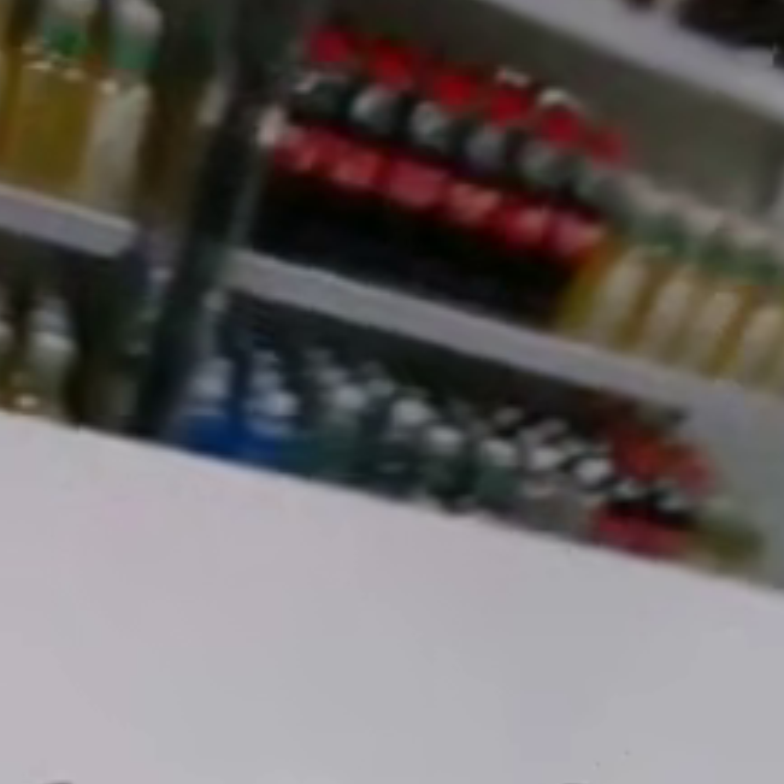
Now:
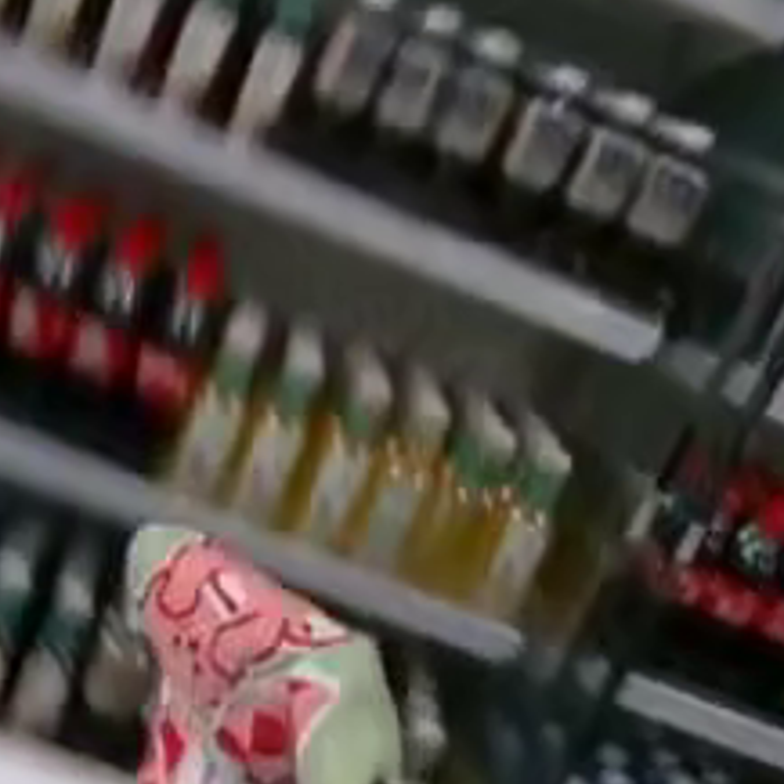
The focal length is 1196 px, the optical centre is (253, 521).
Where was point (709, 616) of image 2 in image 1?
[330, 182]
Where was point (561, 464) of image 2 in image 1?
[151, 22]
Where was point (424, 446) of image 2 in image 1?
out of view
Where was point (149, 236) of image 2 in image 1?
out of view
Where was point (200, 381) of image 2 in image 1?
out of view
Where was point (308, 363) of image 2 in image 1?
out of view
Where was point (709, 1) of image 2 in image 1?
out of view
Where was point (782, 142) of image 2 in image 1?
out of view
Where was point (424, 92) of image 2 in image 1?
out of view
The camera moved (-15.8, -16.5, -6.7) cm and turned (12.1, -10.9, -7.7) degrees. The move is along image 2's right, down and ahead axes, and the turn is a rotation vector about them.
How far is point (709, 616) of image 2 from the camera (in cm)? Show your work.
Same point in image 1: (330, 182)
Lens distortion: small
With the camera's turn undone = (330, 182) rotated by (-12.1, 10.9, 7.7) degrees = (586, 465)
Parallax in y = 465 − 616 = -151 px
Pixels from centre = 465 − 521 = -56 px
Depth = (focal length × move down − pixels from centre × move ahead) / parallax = (1196 × (-16.5) − (-56) × (-6.7)) / (-151) = (-19734 − 375.2) / (-151) = -20109.2 / (-151) = 133.2 cm
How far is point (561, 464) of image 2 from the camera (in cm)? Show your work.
Same point in image 1: (151, 22)
Lens distortion: small
With the camera's turn undone = (151, 22) rotated by (-12.1, 10.9, 7.7) degrees = (426, 302)
Parallax in y = 302 − 464 = -162 px
Pixels from centre = 302 − 521 = -219 px
Depth = (focal length × move down − pixels from centre × move ahead) / parallax = (1196 × (-16.5) − (-219) × (-6.7)) / (-162) = (-19734 − 1467.3) / (-162) = -21201.3 / (-162) = 130.9 cm
